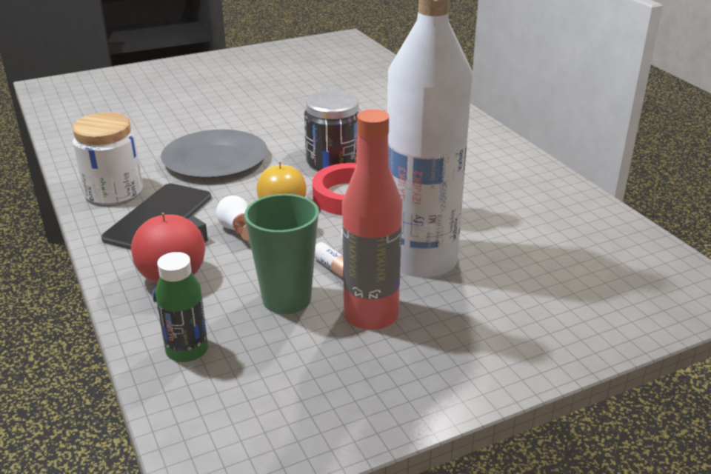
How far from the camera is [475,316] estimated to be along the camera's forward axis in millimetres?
861

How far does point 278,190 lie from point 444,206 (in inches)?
9.24

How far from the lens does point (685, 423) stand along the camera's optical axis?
1694mm

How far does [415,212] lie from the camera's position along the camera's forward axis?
0.878 meters

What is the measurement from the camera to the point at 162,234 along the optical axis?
2.853 feet

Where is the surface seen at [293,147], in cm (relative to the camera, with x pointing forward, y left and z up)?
(120.8, 9.4, 13.5)

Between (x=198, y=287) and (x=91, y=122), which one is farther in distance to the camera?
(x=91, y=122)

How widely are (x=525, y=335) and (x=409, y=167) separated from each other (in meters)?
0.214

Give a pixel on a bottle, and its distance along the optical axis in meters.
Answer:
[429, 140], 0.829 meters

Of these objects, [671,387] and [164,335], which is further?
[671,387]

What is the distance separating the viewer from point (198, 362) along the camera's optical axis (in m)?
0.800

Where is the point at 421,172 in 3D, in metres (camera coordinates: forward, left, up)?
(0.851, -0.070, 0.068)

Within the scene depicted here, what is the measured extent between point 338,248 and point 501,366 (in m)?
0.270

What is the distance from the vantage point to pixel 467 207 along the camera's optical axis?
1058 millimetres

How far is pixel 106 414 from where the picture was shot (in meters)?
1.720

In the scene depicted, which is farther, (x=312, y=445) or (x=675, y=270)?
(x=675, y=270)

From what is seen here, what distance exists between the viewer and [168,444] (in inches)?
27.92

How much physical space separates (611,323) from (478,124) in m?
0.510
